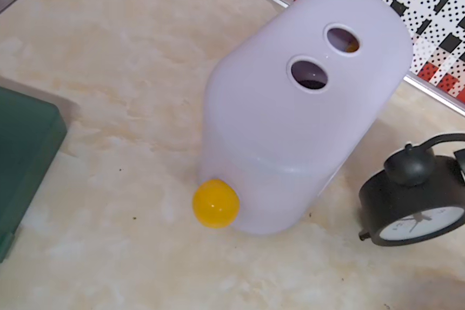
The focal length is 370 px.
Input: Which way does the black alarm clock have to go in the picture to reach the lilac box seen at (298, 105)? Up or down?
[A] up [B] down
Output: A
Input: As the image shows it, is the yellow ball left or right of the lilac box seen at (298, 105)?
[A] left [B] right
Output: A
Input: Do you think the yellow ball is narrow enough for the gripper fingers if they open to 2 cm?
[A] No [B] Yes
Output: A
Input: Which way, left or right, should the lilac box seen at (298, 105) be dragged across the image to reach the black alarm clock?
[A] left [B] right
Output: B
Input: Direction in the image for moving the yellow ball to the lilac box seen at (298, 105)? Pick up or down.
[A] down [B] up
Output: B
